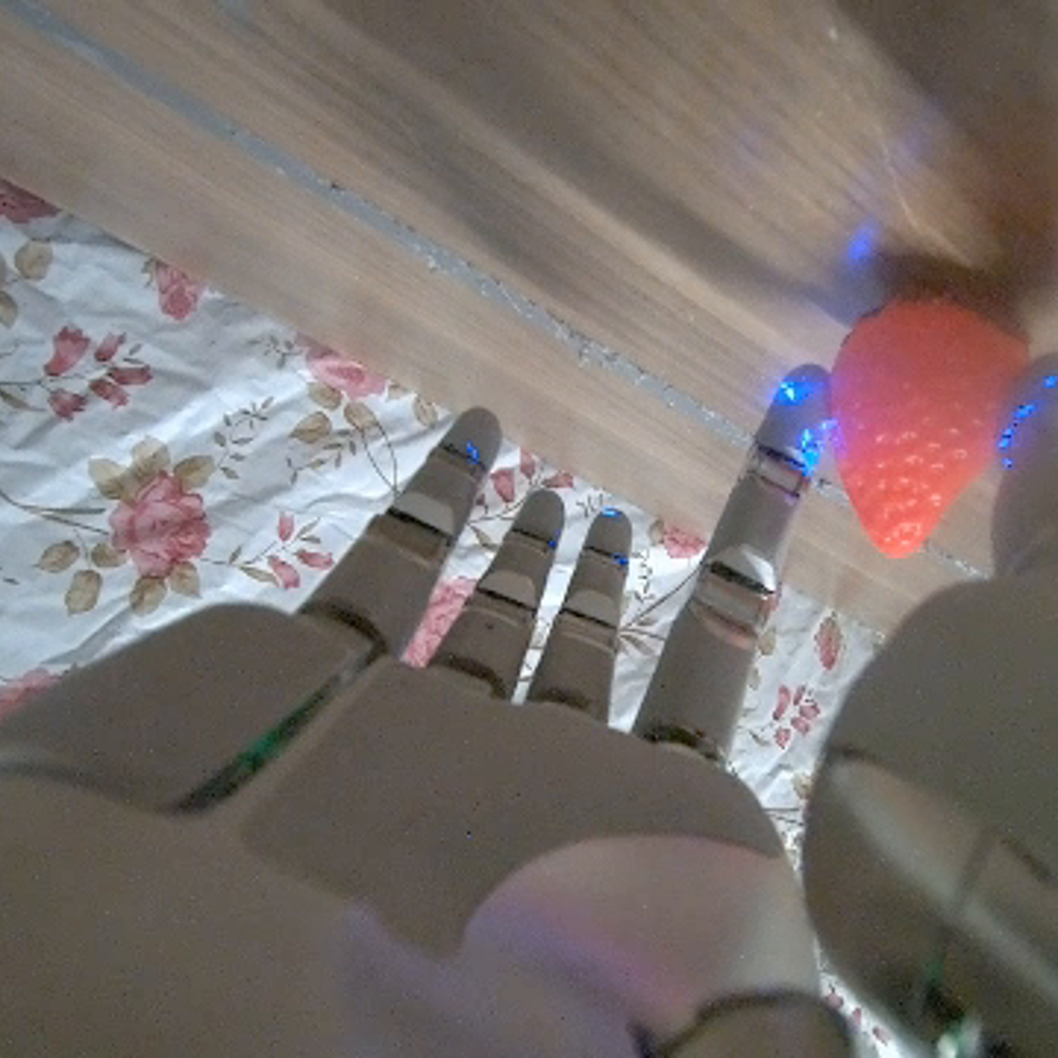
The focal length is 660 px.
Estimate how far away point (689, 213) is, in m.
0.152
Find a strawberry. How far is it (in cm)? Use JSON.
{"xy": [930, 362], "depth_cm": 12.3}
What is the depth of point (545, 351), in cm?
27.8
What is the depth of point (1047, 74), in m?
0.091
